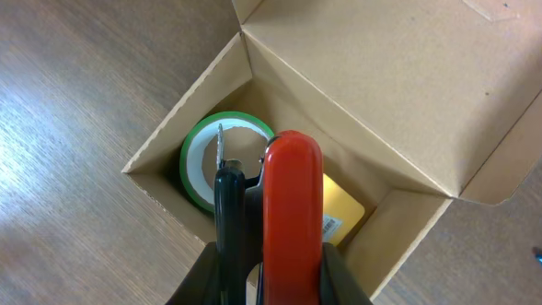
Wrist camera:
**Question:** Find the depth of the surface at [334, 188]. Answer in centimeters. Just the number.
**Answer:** 28.7

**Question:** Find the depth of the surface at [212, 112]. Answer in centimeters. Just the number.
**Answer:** 27.9

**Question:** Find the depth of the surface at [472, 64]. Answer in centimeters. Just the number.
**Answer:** 20.9

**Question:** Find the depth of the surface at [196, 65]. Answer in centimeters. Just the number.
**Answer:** 31.6

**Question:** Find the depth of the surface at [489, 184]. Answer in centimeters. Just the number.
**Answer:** 19.0

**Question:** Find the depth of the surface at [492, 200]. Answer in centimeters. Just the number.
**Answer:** 17.9

